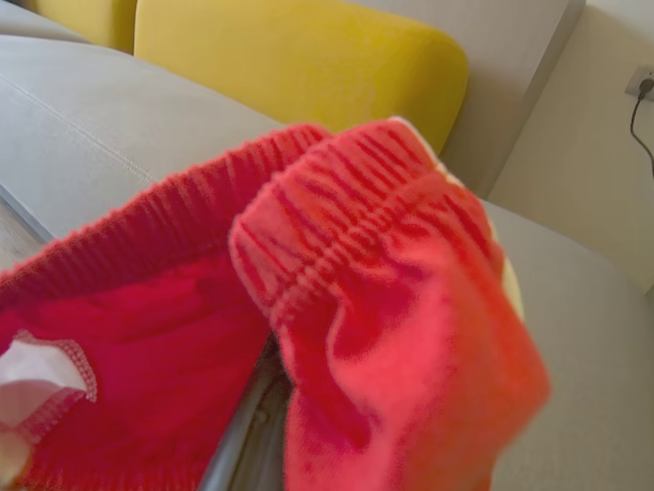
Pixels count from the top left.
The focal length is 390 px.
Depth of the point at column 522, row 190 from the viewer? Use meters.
Approximately 1.105 m
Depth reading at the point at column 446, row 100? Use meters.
Approximately 0.822 m
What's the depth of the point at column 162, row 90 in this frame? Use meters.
Approximately 0.800 m
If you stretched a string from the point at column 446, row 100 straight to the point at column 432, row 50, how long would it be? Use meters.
Approximately 0.104 m
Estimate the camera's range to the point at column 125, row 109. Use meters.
Approximately 0.656 m
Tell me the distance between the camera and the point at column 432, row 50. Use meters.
Approximately 0.775 m
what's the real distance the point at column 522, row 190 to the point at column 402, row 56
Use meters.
Approximately 0.555 m
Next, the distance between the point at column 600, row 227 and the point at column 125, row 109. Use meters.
Approximately 1.143 m
